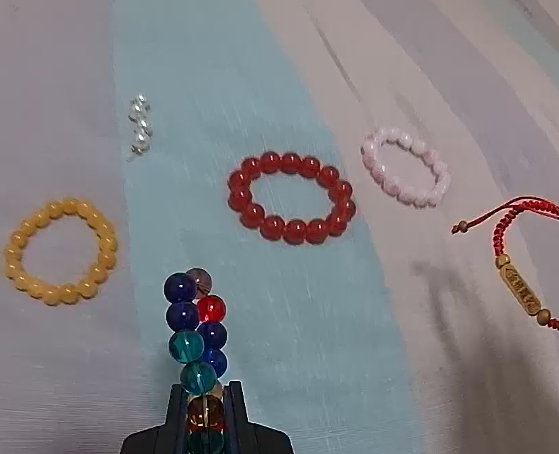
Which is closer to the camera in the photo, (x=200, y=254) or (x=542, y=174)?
(x=200, y=254)

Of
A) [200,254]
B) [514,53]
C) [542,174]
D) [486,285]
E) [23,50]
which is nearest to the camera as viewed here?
[200,254]

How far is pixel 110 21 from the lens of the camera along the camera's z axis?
35.2 centimetres

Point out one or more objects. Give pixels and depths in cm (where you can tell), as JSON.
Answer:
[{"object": "multicolour bead bracelet", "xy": [196, 329]}, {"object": "striped cloth", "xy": [277, 53], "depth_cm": 36.2}]

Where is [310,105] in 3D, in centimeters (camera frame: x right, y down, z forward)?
(2.7, -9.6, 32.6)

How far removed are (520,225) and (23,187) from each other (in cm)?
37.2

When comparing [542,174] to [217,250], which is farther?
[542,174]

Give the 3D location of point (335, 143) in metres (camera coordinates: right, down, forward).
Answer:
(0.042, -0.061, 0.305)

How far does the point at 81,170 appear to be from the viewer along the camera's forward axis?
0.810ft

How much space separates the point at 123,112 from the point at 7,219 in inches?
4.46

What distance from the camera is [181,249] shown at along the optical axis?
23.3 cm

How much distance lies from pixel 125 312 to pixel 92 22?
0.983 feet

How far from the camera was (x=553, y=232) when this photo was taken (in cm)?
32.9

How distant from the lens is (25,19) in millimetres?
341

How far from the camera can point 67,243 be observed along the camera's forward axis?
217mm

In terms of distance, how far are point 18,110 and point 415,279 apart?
0.992 ft

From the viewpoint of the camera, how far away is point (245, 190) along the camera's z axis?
0.26 m

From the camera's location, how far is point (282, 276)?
0.24 meters
